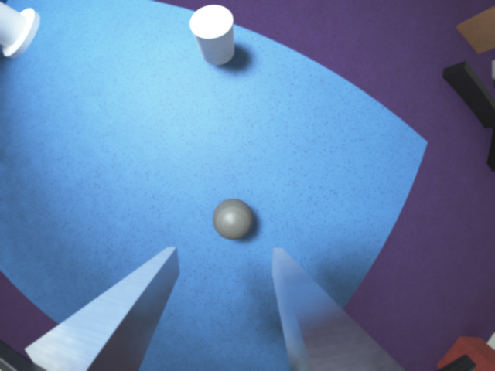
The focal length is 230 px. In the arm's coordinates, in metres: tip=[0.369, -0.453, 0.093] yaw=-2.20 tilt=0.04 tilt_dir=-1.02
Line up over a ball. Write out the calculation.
Ball: at (233, 219)
Going straight down, the gripper lands at: (231, 215)
Error right in the image ≈ 0.002 m
Error up in the image ≈ -0.003 m
Image right, in the arm's axes = (cos(yaw), sin(yaw)) = (cos(-2.20), sin(-2.20)) = (-0.589, -0.808)
Image up, in the arm's axes = (-sin(yaw), cos(yaw)) = (0.808, -0.589)
Move = error right · image right + error up · image up = 0.002 · (-0.589, -0.808) + (-0.003) · (0.808, -0.589) = (-0.004, 0.000) m
Goal = tip + move = (0.369, -0.453) + (-0.004, 0.000) = (0.365, -0.453) m
Length of the move = √((-0.004)² + 0.000²) = 0.004 m
Lined up before the move (within 0.02 m)? 0.004 < 0.02, so yes
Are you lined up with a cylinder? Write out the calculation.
Cylinder: at (213, 34)
Going straight down, the gripper lands at: (231, 215)
Error right in the image ≈ -0.012 m
Error up in the image ≈ 0.152 m
Image right, in the arm's axes = (cos(yaw), sin(yaw)) = (cos(-2.20), sin(-2.20)) = (-0.589, -0.808)
Image up, in the arm's axes = (-sin(yaw), cos(yaw)) = (0.808, -0.589)
Move = error right · image right + error up · image up = -0.012 · (-0.589, -0.808) + 0.152 · (0.808, -0.589) = (0.130, -0.080) m
Goal = tip + move = (0.369, -0.453) + (0.130, -0.080) = (0.499, -0.533) m
Length of the move = √(0.130² + (-0.080)²) = 0.153 m
Lined up (within 0.02 m)? 0.153 ≥ 0.02, so no
